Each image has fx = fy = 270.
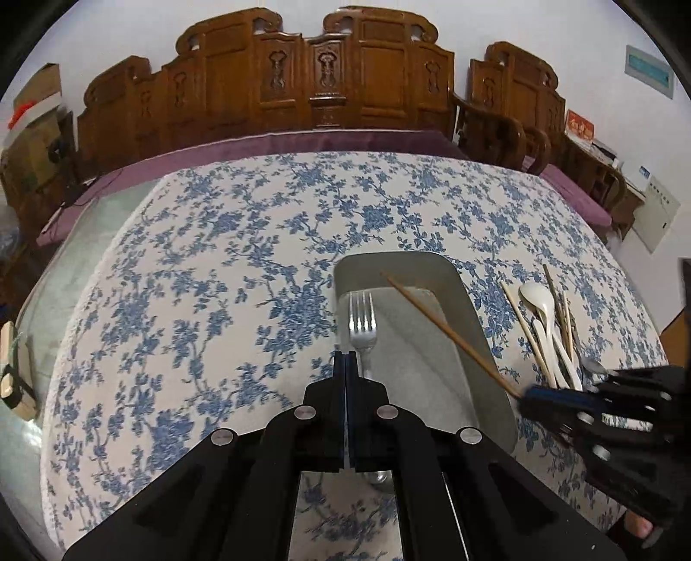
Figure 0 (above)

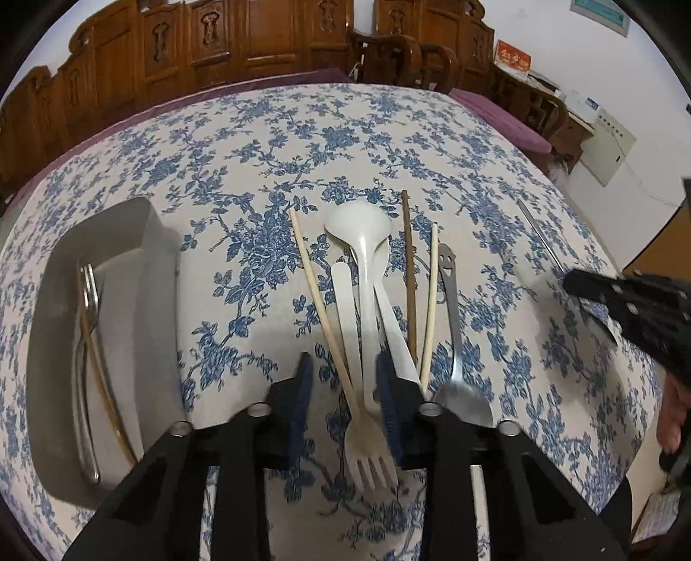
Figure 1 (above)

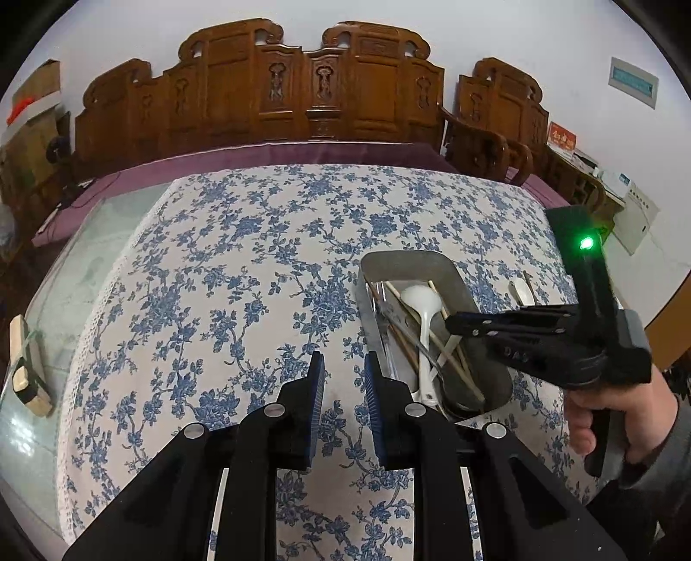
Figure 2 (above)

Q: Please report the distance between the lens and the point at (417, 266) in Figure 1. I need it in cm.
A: 20.4 centimetres
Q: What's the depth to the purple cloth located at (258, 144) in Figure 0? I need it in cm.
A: 88.3 centimetres
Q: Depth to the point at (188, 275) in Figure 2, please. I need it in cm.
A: 33.6 centimetres
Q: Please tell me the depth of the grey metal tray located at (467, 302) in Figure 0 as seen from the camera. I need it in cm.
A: 22.7 centimetres
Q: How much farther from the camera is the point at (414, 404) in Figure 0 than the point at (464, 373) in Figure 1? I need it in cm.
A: 5.2 centimetres
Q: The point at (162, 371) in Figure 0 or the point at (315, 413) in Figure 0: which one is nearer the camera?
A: the point at (315, 413) in Figure 0
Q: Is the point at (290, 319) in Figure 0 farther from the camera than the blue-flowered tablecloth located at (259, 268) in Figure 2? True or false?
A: false
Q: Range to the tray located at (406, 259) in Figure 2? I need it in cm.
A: 32.8 centimetres
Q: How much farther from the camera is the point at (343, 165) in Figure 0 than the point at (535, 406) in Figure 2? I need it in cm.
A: 25.9 centimetres
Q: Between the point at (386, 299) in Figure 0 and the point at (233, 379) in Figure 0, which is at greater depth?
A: the point at (386, 299) in Figure 0
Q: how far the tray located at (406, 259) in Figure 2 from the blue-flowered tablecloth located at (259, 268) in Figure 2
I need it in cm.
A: 19.7 centimetres
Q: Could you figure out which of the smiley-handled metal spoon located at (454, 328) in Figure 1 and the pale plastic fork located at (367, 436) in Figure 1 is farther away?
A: the smiley-handled metal spoon
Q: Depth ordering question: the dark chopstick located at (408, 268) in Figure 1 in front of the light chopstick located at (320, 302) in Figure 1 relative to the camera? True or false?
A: false
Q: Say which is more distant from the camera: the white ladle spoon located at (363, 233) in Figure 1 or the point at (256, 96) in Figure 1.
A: the point at (256, 96) in Figure 1
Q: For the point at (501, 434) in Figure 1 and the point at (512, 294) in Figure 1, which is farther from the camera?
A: the point at (512, 294) in Figure 1
